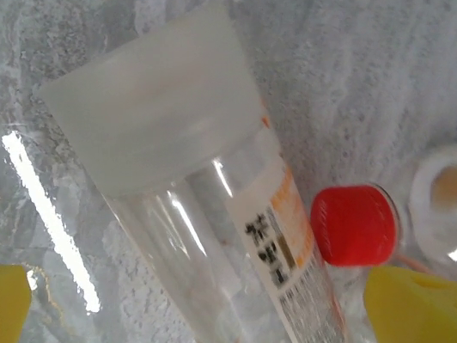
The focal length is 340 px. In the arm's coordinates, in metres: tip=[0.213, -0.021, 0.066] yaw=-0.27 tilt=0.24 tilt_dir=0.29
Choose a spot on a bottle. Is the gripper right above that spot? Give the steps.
Bottle: pixel (405, 222)
Going straight down, the gripper lands at: (187, 256)
Offset right in the picture ~ 0.121 m
Offset up in the picture ~ -0.024 m (as if seen from straight overhead; perspective puts the point's pixel above the landing spot)
Picture right, in the arm's axes = (cos(yaw), sin(yaw)) = (cos(-0.27), sin(-0.27)) = (0.964, -0.267)
Picture up, in the arm's axes = (-sin(yaw), cos(yaw)) = (0.267, 0.964)
Move = offset right * picture right + offset up * picture up = 0.121 * (0.964, -0.267) + (-0.024) * (0.267, 0.964) = (0.110, -0.055) m
Target = tip + move = (0.213, -0.021) + (0.110, -0.055) = (0.323, -0.076) m
Length of the move = sqrt(0.110**2 + (-0.055)**2) = 0.123 m
Lined up (within 0.02 m)? 0.123 >= 0.02, so no
